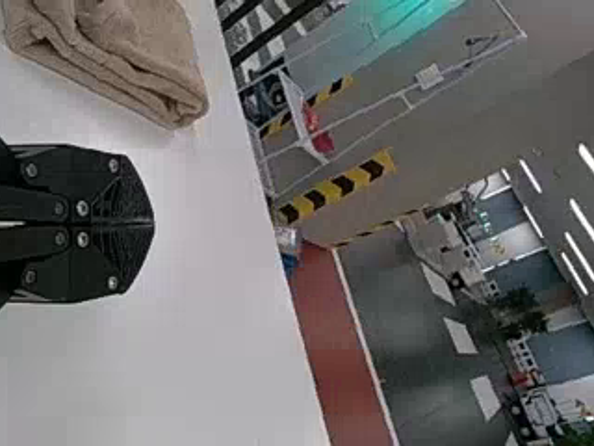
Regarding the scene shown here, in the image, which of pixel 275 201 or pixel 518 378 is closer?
pixel 275 201

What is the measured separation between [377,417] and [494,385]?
6.355 m

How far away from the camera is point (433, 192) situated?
2653 mm

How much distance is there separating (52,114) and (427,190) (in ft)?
8.274

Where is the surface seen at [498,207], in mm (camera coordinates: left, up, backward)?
(-6030, 476, -12154)

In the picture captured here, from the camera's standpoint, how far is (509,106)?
201.7cm

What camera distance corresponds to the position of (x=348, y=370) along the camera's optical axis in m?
2.546

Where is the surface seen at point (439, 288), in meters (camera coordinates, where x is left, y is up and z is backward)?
(-2.544, -1.181, -7.276)

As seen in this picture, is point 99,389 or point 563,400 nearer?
point 99,389

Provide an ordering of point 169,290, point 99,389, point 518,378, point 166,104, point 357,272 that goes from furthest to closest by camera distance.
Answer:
1. point 518,378
2. point 357,272
3. point 166,104
4. point 169,290
5. point 99,389

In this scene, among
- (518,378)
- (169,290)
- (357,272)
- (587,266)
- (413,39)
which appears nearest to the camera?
(169,290)

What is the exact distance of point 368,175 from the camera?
7.447 ft

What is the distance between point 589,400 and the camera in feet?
38.325

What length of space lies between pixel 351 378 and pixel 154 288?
2.451m

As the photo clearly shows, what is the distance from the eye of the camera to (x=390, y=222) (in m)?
2.933

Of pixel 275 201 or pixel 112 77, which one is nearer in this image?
pixel 112 77

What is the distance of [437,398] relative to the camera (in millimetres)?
4072

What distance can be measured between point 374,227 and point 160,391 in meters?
2.724

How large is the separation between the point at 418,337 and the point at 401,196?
2.511m

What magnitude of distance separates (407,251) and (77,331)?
628.4 cm

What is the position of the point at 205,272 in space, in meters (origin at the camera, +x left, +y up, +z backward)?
(0.092, -0.049, -0.400)

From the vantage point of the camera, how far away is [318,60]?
2595 millimetres

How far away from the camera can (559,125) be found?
7.565 ft
